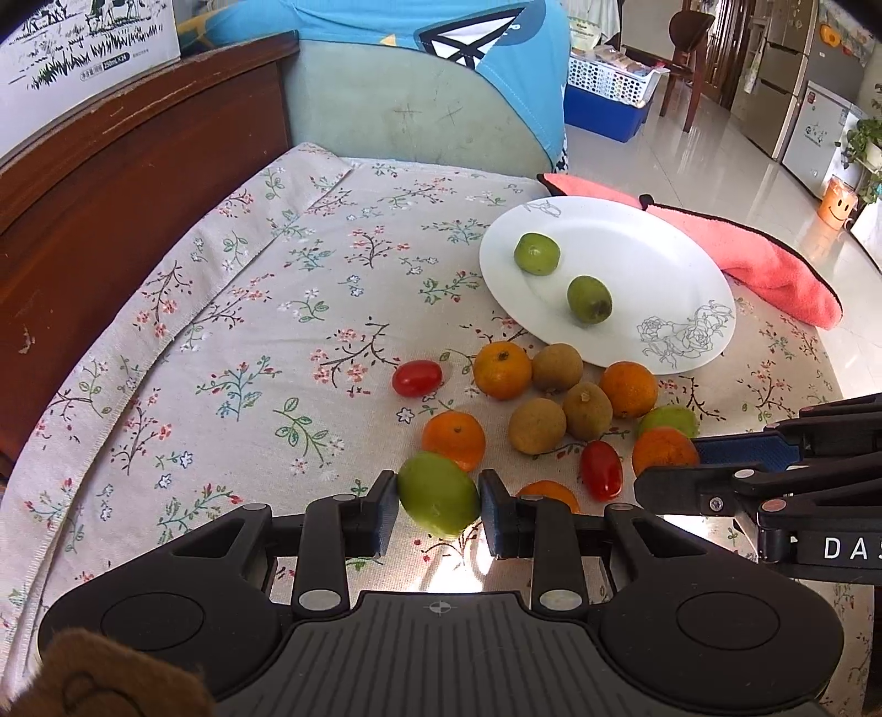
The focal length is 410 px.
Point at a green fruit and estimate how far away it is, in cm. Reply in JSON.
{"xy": [436, 491], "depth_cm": 13.6}
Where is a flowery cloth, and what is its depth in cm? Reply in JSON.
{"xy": [237, 381], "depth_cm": 23.0}
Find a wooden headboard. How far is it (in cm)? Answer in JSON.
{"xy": [133, 192], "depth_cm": 21.2}
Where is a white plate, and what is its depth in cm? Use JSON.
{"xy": [672, 322], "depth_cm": 26.1}
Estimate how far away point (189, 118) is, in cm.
23.9
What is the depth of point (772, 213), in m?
1.24
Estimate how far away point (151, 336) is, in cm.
23.0
